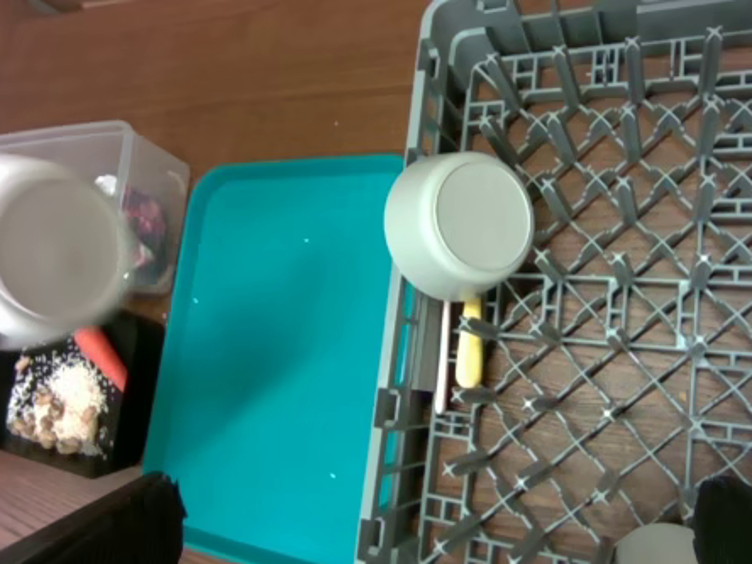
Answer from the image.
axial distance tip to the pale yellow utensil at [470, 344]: 0.324m
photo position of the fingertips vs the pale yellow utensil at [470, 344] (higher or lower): Lower
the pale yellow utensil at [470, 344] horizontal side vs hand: Right
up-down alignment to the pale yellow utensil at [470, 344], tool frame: 0.147m down
